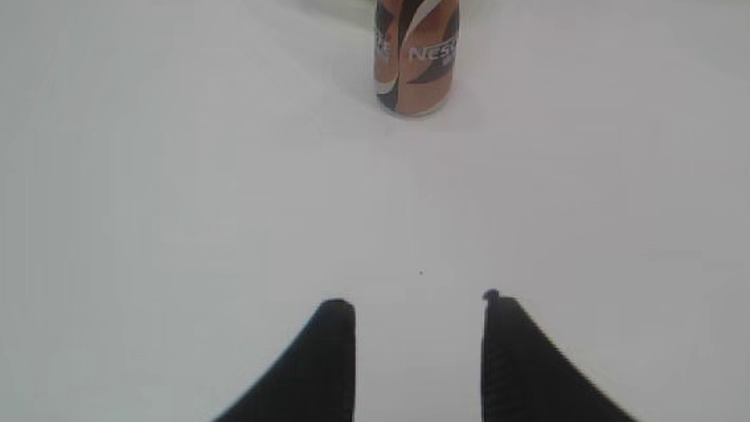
Along the line the hand is pointing, how far ahead of the fingertips does the bottle at pixel column 416, row 31 lie?
Options: 0.321 metres | 0.155 metres
0.321 metres
